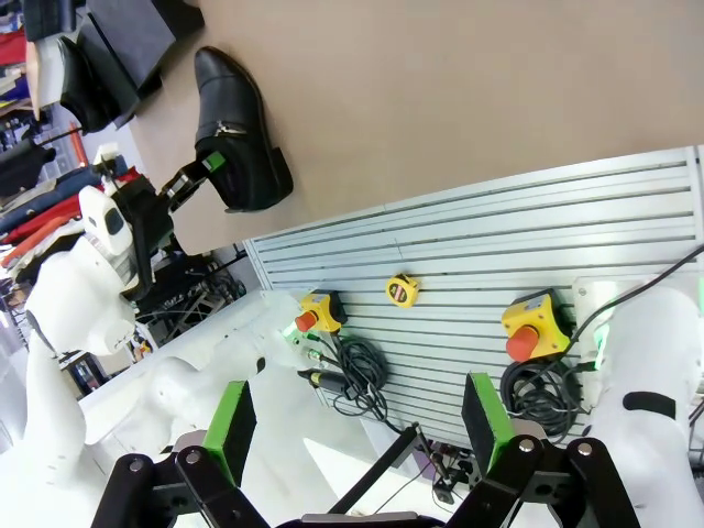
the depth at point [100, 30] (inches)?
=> Estimated at 23.2 in.
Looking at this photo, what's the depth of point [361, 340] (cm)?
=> 89.3 cm.
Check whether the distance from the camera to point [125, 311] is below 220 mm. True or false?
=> false
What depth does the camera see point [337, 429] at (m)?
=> It's about 1.179 m away.
